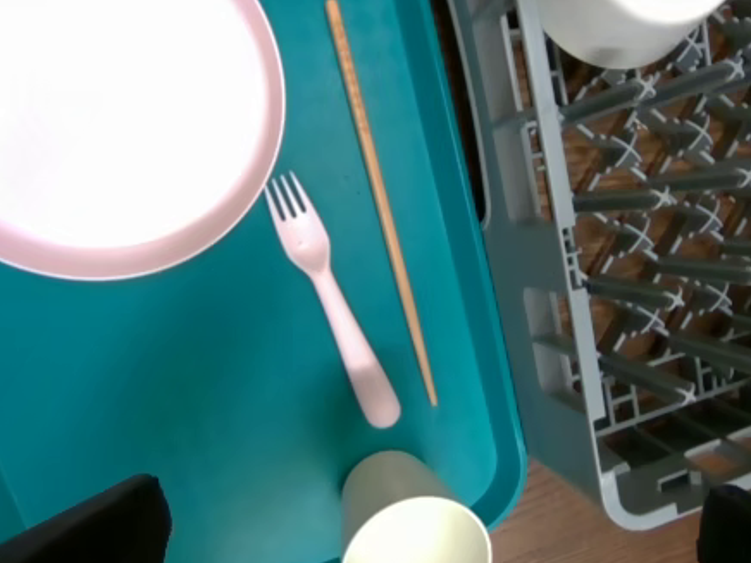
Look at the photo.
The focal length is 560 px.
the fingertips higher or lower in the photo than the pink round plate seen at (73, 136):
lower
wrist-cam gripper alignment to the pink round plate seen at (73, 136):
18.1 centimetres to the left and 2.7 centimetres up
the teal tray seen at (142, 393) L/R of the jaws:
left
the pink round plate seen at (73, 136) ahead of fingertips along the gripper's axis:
21.5 centimetres
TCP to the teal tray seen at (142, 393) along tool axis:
18.4 centimetres
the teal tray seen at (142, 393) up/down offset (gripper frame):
10.6 centimetres down
